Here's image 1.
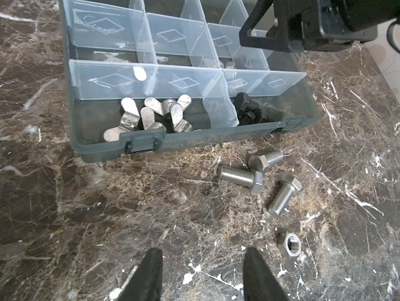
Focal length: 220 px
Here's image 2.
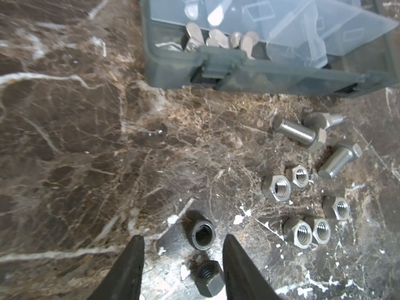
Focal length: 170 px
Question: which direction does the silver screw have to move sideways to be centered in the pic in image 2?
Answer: left

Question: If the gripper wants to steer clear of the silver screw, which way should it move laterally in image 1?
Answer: left

